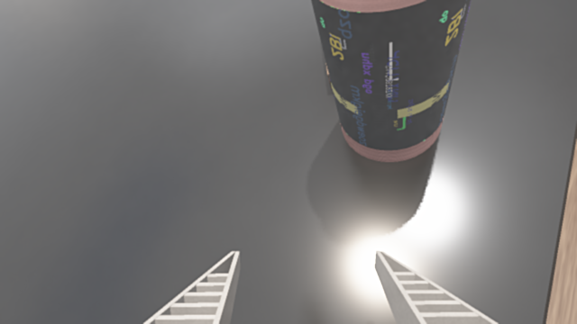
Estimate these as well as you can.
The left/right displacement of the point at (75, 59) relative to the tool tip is 264 millimetres to the left.
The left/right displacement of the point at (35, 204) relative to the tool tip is 232 millimetres to the left.
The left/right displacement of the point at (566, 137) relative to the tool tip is 156 millimetres to the right.
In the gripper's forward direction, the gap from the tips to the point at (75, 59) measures 296 millimetres.
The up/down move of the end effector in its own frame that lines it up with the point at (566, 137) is 38 millimetres up.
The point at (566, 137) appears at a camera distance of 185 millimetres.
